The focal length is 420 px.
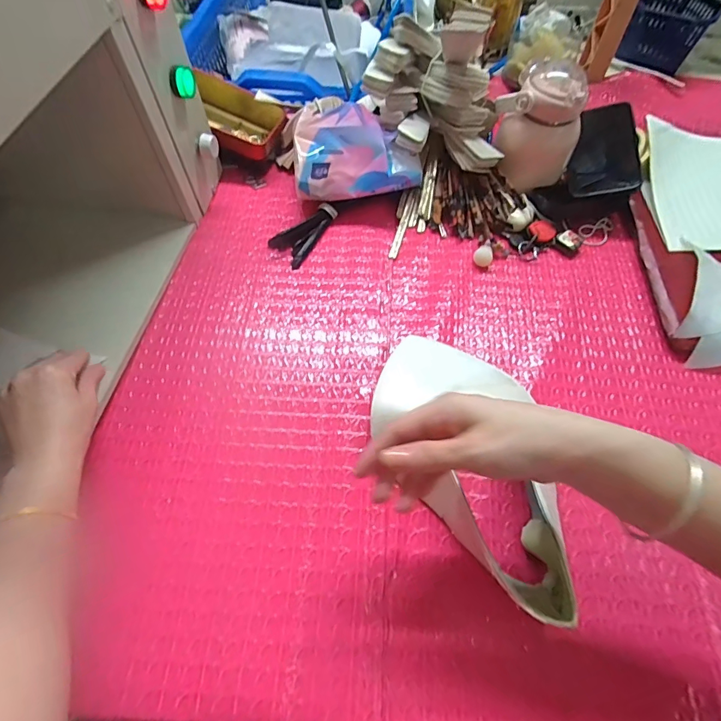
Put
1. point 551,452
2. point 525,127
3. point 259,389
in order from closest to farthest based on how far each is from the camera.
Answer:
point 551,452 → point 259,389 → point 525,127

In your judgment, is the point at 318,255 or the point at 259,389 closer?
the point at 259,389

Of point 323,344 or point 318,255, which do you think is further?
point 318,255

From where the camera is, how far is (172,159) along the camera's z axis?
0.444 meters

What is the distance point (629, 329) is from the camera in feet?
1.481

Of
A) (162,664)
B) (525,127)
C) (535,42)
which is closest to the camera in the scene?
(162,664)

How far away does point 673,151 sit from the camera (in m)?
0.547

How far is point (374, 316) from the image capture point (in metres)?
0.457

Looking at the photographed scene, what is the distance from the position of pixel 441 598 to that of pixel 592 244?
0.437 meters

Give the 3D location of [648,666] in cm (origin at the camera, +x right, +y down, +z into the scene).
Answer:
(21.0, 22.3, 30.4)

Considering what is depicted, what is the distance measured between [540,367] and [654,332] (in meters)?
0.136

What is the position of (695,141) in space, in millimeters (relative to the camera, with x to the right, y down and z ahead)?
(447, -292, 558)

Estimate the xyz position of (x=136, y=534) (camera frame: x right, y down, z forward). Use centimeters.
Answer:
(-18.7, 14.5, 34.9)

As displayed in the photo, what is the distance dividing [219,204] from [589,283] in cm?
46.4

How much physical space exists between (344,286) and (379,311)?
0.051m

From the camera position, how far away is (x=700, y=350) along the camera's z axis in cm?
41.9

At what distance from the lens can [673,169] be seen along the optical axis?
533 mm

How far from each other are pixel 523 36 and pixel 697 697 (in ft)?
2.629

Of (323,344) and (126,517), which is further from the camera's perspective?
(323,344)

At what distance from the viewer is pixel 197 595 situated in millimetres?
331

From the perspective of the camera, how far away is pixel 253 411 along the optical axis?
15.91 inches

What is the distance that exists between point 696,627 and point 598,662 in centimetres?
8.1

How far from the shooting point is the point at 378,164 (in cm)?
48.0
